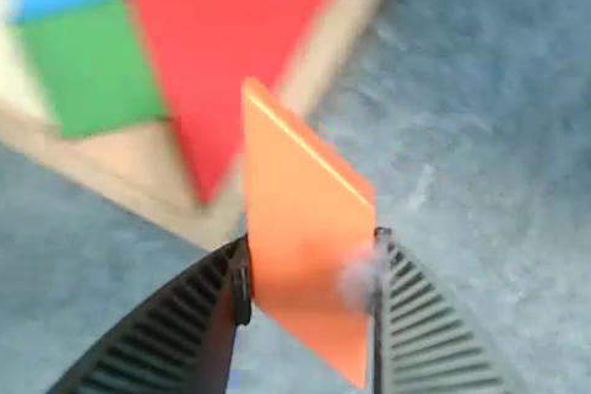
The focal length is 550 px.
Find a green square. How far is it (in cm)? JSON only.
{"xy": [85, 53], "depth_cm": 15.6}
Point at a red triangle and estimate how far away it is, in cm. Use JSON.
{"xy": [223, 22], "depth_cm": 15.0}
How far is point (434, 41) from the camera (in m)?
0.158
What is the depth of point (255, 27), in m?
0.150
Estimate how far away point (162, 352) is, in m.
0.094
